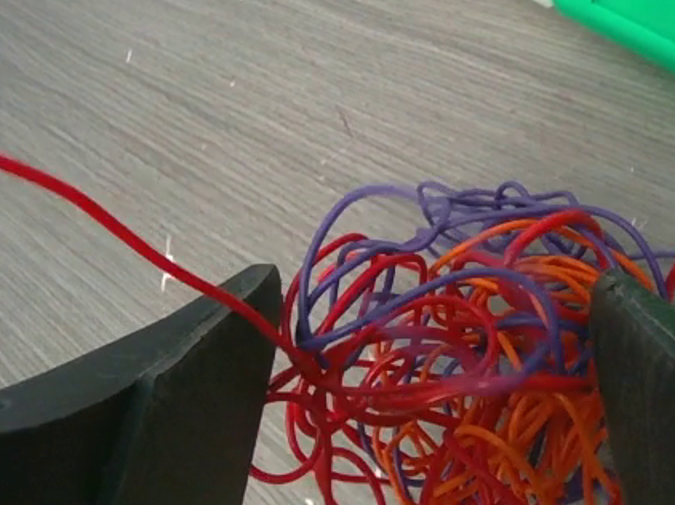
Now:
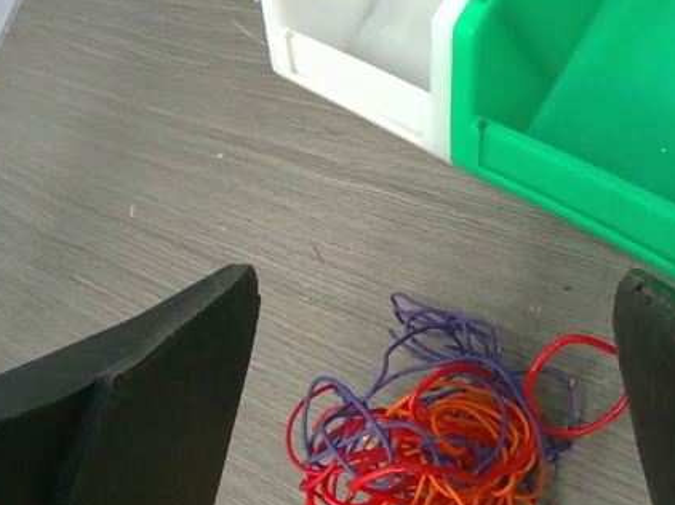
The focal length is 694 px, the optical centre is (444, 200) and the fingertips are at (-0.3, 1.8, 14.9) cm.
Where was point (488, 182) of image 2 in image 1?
[596, 36]
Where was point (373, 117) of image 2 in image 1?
out of view
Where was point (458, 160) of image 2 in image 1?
out of view
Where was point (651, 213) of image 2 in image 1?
out of view
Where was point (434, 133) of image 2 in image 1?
out of view
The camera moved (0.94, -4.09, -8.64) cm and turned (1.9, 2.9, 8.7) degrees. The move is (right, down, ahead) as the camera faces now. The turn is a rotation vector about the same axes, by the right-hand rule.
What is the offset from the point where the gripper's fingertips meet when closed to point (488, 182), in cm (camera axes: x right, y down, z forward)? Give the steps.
Same point in image 1: (596, 36)
Lens distortion: small
Without the rotation = (596, 36) rotated by (-1.9, -2.9, -8.7) degrees = (534, 43)
Shift in y = 43 - 182 = -139 px
Pixels from centre = 43 - 200 = -157 px
Depth = (focal length * move down - pixels from centre * move ahead) / shift = (694 * (-4.09) - (-157) * (-8.64)) / (-139) = (-2838.46 - 1356.48) / (-139) = -4194.94 / (-139) = 30.2 cm
Right of the camera = (x - centre x) * depth / focal length = (488 - 444) * 30.2 / 694 = 1.9 cm
Down from the camera = (y - centre y) * depth / focal length = (182 - 200) * 30.2 / 694 = -0.8 cm
Offset = (right, down, depth) - fingertips = (1.9, -0.8, 30.2) - (-0.3, 1.8, 14.9) = (2.2, -2.6, 15.3) cm
Is that point where the fingertips would close? no
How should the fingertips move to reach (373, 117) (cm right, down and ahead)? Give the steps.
Same point in image 1: out of view, so can't triangulate
Depth by eye ~ 31.9 cm
Right of the camera = (x - centre x) * depth / focal length = (373 - 444) * 31.9 / 694 = -3.3 cm
Down from the camera = (y - centre y) * depth / focal length = (117 - 200) * 31.9 / 694 = -3.8 cm
Offset = (right, down, depth) - fingertips = (-3.3, -3.8, 31.9) - (-0.3, 1.8, 14.9) = (-3.0, -5.6, 17.0) cm
Is that point where the fingertips would close? no
